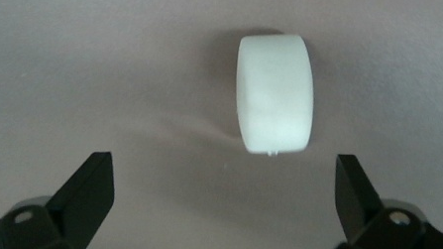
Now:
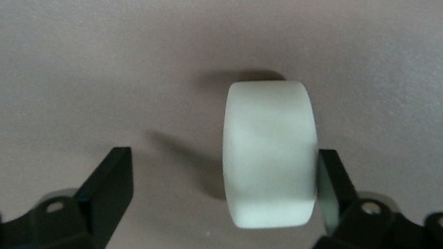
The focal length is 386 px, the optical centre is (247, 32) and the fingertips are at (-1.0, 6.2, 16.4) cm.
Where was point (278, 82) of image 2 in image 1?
[280, 36]
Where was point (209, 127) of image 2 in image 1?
[222, 77]
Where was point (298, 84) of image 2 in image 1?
[297, 37]
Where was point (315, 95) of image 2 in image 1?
[312, 49]
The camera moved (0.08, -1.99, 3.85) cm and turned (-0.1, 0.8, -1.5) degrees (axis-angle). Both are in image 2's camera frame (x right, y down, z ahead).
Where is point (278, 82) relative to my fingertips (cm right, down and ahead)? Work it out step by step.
Match in image 1: (280, 36)
Lens distortion: small
With the camera's turn undone = (280, 36) rotated by (0.1, -0.8, 1.5) degrees = (274, 36)
Parallax in y = 36 − 82 = -46 px
Pixels from centre = 36 − 32 = 4 px
Depth = (focal length × move down − pixels from centre × move ahead) / parallax = (386 × (-1.99) − 4 × 3.85) / (-46) = (-768.14 − 15.4) / (-46) = -783.54 / (-46) = 17.0 cm
Right of the camera = (x − centre x) × depth / focal length = (278 − 247) × 17.0 / 386 = 1.4 cm
Down from the camera = (y − centre y) × depth / focal length = (82 − 32) × 17.0 / 386 = 2.2 cm
From the fingertips = (right, down, depth) − fingertips = (1.4, 2.2, 17.0) − (-1.0, 6.2, 16.4) = (2.4, -4.0, 0.6) cm
Between the fingers? no
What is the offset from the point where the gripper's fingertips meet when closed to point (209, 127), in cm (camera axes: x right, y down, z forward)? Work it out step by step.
Match in image 1: (222, 77)
Lens distortion: small
With the camera's turn undone = (222, 77) rotated by (0.1, -0.8, 1.5) degrees = (215, 76)
Parallax in y = 76 − 127 = -51 px
Pixels from centre = 76 − 32 = 44 px
Depth = (focal length × move down − pixels from centre × move ahead) / parallax = (386 × (-1.99) − 44 × 3.85) / (-51) = (-768.14 − 169.4) / (-51) = -937.54 / (-51) = 18.4 cm
Right of the camera = (x − centre x) × depth / focal length = (209 − 247) × 18.4 / 386 = -1.8 cm
Down from the camera = (y − centre y) × depth / focal length = (127 − 32) × 18.4 / 386 = 4.5 cm
From the fingertips = (right, down, depth) − fingertips = (-1.8, 4.5, 18.4) − (-1.0, 6.2, 16.4) = (-0.8, -1.7, 2.0) cm
Between the fingers? no
